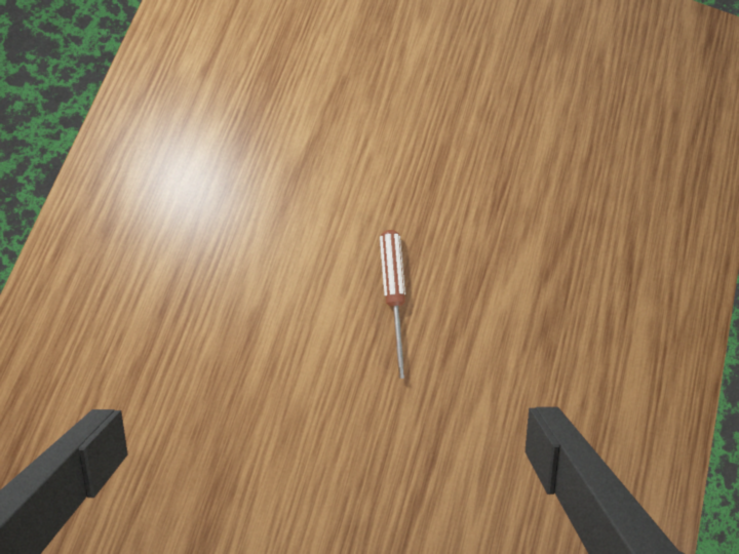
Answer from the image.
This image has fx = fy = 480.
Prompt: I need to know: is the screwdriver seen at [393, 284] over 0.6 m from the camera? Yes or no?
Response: no

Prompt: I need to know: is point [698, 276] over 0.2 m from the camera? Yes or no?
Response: yes

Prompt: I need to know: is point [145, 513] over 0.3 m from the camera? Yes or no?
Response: yes

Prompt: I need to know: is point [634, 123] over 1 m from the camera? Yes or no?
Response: no

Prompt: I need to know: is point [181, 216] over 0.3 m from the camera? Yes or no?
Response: yes

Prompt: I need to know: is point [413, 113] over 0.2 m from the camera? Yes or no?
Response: yes

